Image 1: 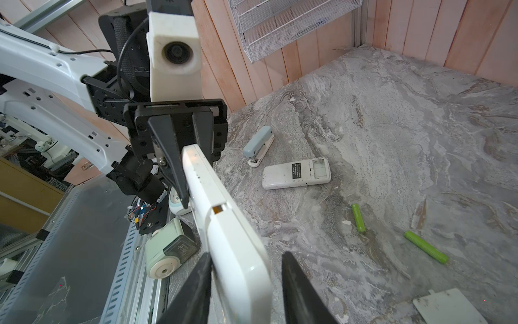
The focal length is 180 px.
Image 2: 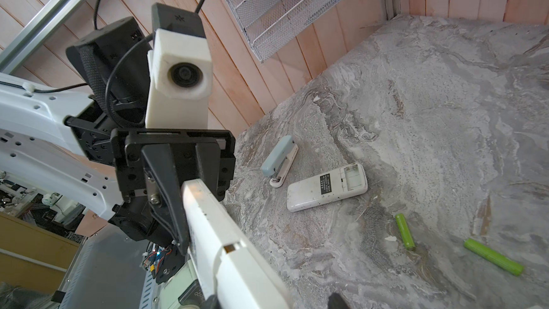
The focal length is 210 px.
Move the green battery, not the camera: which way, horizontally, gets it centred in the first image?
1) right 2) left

2

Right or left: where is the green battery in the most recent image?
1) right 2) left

1

